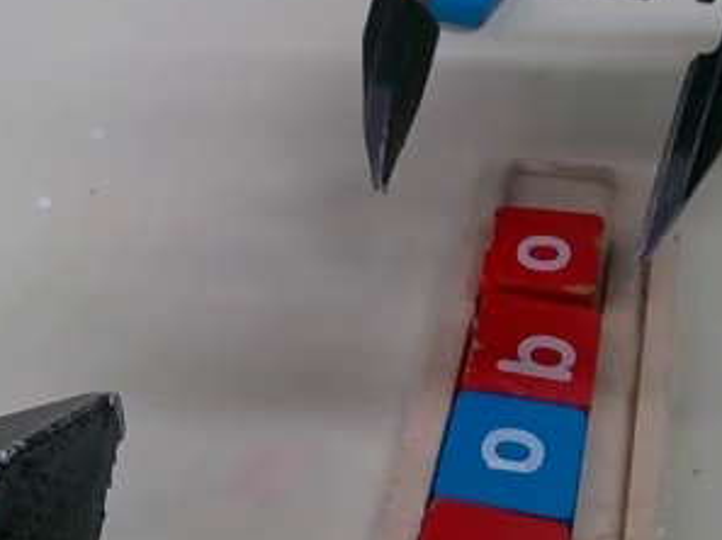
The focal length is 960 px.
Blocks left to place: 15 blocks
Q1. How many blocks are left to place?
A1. 15 blocks

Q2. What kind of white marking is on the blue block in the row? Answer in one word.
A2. Letter

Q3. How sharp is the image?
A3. The image is somewhat soft and slightly blurry.

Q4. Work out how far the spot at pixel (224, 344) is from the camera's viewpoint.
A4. 0.247 m

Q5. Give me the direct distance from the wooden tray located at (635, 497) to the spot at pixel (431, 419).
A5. 0.050 m

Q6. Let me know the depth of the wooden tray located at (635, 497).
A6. 0.209 m

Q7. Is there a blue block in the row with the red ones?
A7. Yes, there is a blue block in the row with the red ones.

